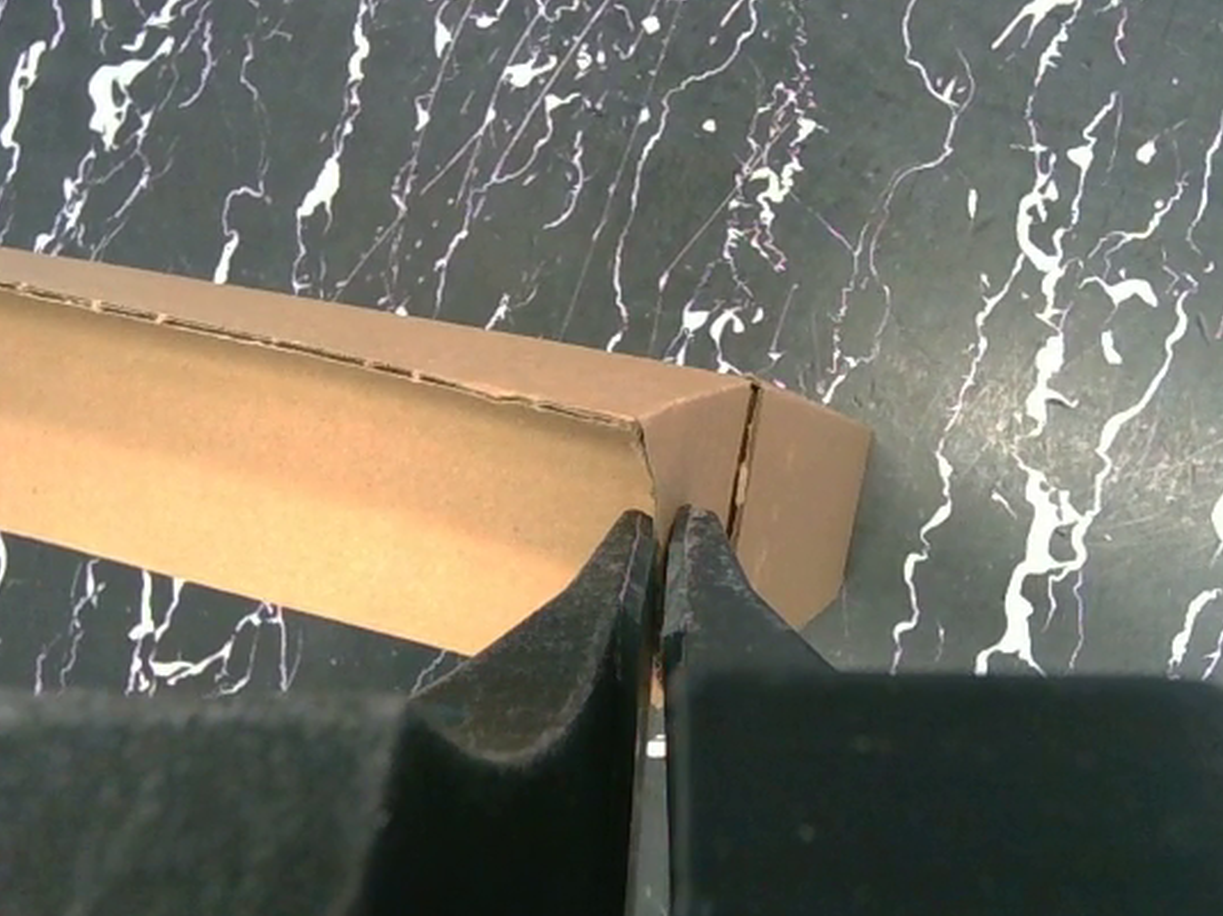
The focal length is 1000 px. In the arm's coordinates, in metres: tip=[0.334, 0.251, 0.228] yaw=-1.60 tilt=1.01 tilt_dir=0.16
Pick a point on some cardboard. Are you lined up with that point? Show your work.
Cardboard: pixel (372, 468)
Going straight down, the gripper lands at: (788, 527)
Gap right in the image: about -0.068 m
Gap up in the image: about 0.012 m
Image right, in the arm's axes = (cos(yaw), sin(yaw)) = (cos(-1.60), sin(-1.60)) = (-0.029, -1.000)
Image up, in the arm's axes = (-sin(yaw), cos(yaw)) = (1.000, -0.029)
Move = gap right * image right + gap up * image up = -0.068 * (-0.029, -1.000) + 0.012 * (1.000, -0.029) = (0.014, 0.068) m
New position = tip + move = (0.334, 0.251) + (0.014, 0.068) = (0.348, 0.319) m
Length of the move = sqrt(0.014^2 + 0.068^2) = 0.069 m
Lined up (within 0.02 m)? 0.069 >= 0.02, so no
